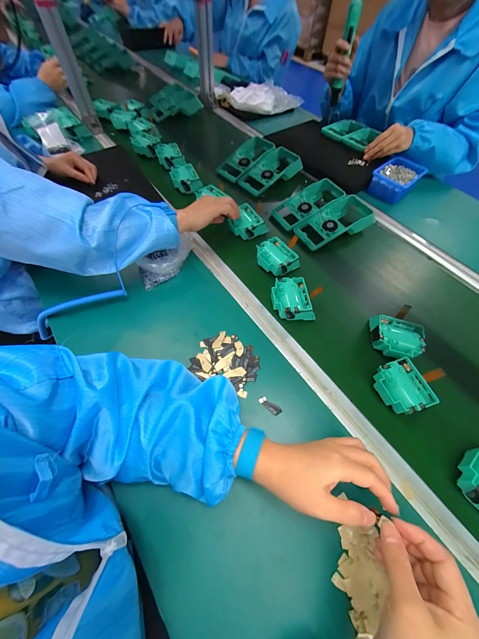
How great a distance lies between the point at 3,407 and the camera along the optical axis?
209 millimetres

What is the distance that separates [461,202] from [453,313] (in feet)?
1.545

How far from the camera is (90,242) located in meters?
0.369

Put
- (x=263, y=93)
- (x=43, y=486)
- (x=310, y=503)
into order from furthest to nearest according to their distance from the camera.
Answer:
1. (x=263, y=93)
2. (x=310, y=503)
3. (x=43, y=486)

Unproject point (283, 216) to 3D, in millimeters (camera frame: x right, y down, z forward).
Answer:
(115, -268, 640)

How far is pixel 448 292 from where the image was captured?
1.753 feet

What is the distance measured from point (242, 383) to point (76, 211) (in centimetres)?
35.6

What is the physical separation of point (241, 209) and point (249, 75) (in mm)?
1253

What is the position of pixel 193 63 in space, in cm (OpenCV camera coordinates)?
(-21.3, -117.9, 113.0)

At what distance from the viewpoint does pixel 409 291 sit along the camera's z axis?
0.528m

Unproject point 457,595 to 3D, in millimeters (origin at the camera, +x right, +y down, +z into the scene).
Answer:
(182, 229, 204)

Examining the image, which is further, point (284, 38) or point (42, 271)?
point (284, 38)

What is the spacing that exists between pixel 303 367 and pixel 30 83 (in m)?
1.227

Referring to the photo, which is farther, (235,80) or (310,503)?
(235,80)

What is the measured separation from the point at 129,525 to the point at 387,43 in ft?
4.595

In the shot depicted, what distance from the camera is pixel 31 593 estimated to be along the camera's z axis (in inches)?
6.85

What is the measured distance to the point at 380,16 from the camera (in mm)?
776

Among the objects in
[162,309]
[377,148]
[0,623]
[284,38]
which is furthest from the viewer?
[284,38]

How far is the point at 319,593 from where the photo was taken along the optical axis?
277 millimetres

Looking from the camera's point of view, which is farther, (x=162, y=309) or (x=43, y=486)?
(x=162, y=309)

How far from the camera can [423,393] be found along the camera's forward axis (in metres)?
0.360

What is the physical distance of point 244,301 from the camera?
0.472 metres

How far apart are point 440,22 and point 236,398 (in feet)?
3.813
